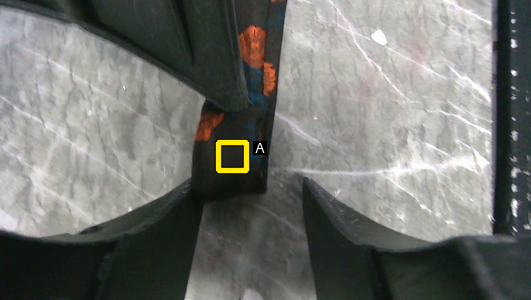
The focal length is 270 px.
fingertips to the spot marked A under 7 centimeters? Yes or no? Yes
